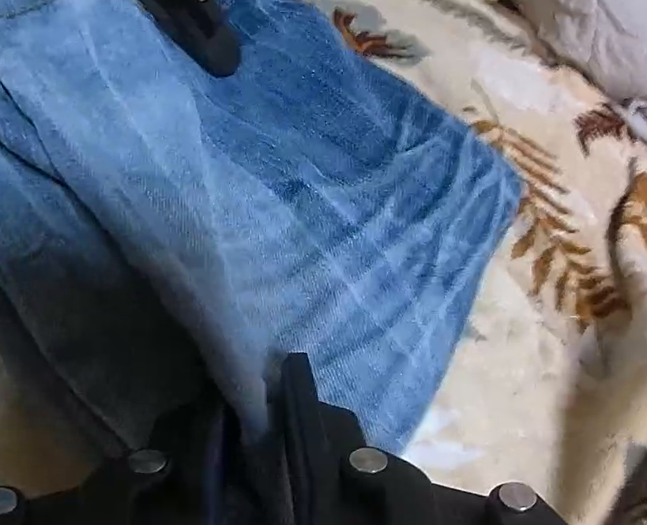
### How far is the leaf-patterned blanket at (582, 395) away from the spot at pixel (250, 260)? [cm]
They're about 16.2 cm apart.

### The spot at pixel (192, 418) is how far from the camera? [cm]
It's 8.7 cm away.

### what's the real distance the spot at pixel (596, 215) to the spot at pixel (9, 148)
[cm]
They're about 31.8 cm apart.

### Compute the depth of the spot at pixel (55, 3) in camera coordinates. [cm]
9.5 cm.

### Judging from the image, how far is the spot at pixel (379, 208) from the spot at pixel (110, 209)? [cm]
About 8.9 cm, straight-line.

